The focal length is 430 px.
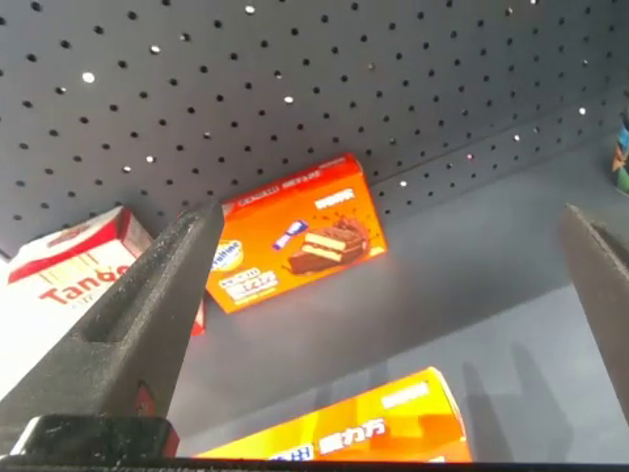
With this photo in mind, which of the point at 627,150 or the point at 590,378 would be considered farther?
the point at 627,150

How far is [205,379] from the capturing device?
392 mm

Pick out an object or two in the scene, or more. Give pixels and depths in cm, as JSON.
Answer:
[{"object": "wafer box", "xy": [74, 269], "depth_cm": 36.1}]

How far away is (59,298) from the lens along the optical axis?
14.75 inches

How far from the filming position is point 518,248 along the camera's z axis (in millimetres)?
380

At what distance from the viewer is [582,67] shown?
39.6cm

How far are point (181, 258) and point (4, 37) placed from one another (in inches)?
12.03

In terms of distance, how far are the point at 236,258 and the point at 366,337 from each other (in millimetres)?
135

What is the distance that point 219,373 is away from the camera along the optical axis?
39.2 centimetres

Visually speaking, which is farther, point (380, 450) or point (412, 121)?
point (412, 121)

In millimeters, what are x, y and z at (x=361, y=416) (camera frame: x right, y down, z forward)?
(23, 88, 208)

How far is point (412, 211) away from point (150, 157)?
10.11 inches

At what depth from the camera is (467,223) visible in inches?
16.68

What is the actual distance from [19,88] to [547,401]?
426 millimetres

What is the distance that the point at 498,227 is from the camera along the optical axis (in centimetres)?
40.5

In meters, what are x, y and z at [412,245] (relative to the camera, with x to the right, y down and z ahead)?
(0.099, 0.010, 0.426)

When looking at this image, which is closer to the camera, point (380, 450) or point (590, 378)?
point (380, 450)

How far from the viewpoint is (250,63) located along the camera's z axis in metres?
0.341
